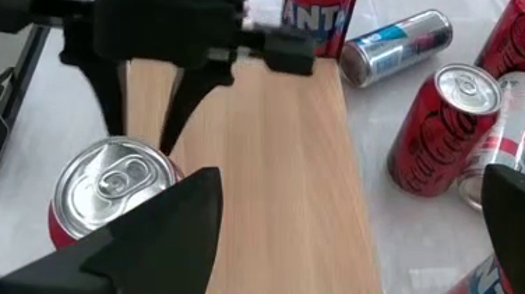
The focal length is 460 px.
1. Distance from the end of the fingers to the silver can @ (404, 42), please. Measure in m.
approximately 0.408 m
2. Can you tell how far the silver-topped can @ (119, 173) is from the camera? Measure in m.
approximately 0.219 m
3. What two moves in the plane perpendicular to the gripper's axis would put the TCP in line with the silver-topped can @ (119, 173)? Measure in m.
0.103 m to the left and 0.048 m down
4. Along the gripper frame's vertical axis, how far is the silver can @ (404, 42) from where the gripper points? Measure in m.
0.044 m down
